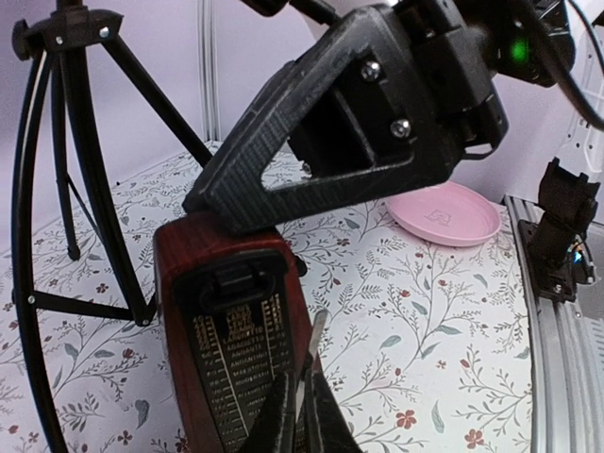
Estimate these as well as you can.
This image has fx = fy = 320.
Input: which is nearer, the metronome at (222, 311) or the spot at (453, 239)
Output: metronome at (222, 311)
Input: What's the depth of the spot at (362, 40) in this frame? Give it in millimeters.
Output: 89
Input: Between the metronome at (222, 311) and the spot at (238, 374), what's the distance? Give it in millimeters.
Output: 28
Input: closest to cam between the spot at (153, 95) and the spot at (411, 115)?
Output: spot at (411, 115)
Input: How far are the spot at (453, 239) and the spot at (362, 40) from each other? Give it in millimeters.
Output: 379
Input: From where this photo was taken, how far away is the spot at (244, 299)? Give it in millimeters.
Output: 84
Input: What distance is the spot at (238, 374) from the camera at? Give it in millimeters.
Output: 96
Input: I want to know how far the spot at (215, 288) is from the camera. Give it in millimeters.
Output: 81
